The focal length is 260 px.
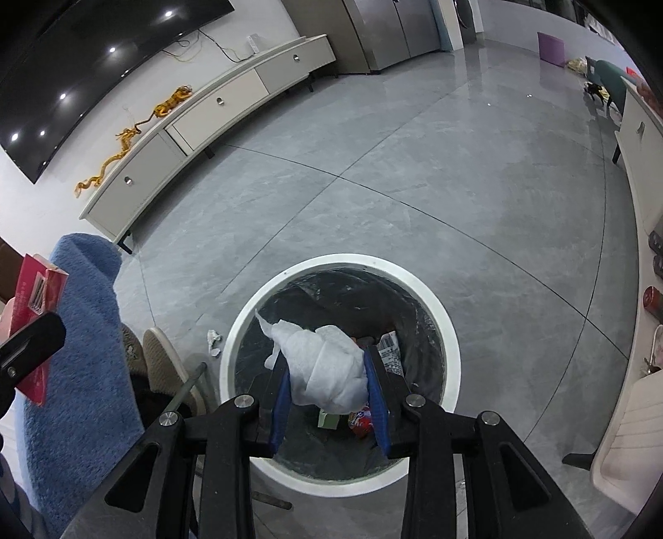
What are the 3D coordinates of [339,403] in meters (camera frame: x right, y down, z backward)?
(0.005, 0.049, -0.102)

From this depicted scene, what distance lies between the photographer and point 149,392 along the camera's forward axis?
47.0 centimetres

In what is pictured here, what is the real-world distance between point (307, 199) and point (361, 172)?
195 mm

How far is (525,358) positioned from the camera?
378mm

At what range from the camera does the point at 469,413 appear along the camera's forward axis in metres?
0.38

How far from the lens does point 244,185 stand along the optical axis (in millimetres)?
959

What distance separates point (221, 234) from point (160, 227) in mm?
580

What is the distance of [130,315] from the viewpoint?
864 millimetres

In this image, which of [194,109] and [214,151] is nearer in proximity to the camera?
[194,109]

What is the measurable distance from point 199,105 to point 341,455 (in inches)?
60.10

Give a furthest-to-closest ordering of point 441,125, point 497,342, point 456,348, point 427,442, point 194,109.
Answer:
point 194,109, point 441,125, point 497,342, point 456,348, point 427,442

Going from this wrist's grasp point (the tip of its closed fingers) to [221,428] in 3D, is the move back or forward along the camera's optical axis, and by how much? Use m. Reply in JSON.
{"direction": "back", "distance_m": 0.065}

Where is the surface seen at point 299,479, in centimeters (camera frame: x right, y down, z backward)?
(-2.6, 17.4, -18.5)

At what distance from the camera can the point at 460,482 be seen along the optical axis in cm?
31.6

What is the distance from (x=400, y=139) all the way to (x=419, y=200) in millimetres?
338

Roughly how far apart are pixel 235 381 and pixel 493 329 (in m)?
0.47

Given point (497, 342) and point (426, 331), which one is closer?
point (426, 331)

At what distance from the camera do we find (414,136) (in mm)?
769

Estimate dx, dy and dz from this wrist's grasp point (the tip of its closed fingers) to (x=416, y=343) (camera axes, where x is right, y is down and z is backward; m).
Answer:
(0.098, 0.025, -0.140)

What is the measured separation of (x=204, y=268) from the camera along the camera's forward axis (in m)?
0.80

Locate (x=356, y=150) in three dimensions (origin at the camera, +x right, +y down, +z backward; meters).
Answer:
(0.104, -0.503, -0.826)

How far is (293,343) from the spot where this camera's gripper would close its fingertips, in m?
0.03

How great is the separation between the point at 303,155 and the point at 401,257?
0.64 meters

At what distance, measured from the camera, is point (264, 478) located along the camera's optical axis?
428mm

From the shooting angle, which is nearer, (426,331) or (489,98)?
(426,331)

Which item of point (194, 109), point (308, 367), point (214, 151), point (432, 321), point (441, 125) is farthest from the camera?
point (214, 151)

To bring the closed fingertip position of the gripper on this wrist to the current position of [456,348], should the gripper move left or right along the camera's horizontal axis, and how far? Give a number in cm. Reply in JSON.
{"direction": "right", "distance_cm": 11.6}
